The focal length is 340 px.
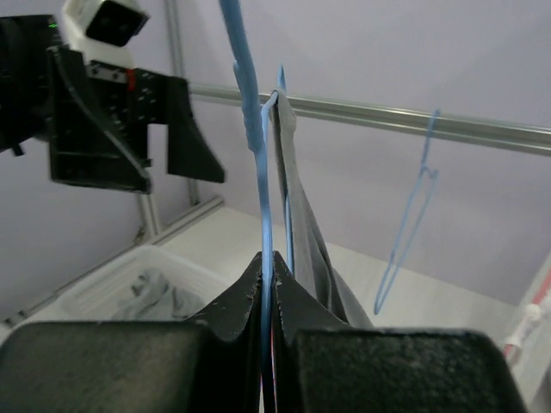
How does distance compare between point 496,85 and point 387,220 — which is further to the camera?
point 387,220

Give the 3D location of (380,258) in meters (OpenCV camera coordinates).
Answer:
(0.310, 0.146, 0.999)

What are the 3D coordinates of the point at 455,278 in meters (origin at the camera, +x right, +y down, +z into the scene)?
(0.485, 0.185, 0.900)

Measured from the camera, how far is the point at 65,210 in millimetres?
882

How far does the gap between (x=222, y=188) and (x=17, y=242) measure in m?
0.622

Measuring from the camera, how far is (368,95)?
799mm

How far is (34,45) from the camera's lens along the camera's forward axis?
29.0 centimetres

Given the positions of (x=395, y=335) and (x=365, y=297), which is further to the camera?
(x=365, y=297)

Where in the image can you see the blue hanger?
(262, 155)

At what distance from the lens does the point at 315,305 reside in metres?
0.088

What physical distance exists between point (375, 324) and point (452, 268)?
0.282 meters

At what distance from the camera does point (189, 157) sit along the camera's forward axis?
0.341 m

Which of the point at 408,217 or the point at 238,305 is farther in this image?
the point at 408,217

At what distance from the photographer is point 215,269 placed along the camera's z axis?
951mm

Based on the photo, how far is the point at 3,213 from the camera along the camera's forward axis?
76.3cm

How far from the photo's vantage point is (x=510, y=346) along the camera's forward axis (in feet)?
1.145

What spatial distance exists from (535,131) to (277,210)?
2.710 ft
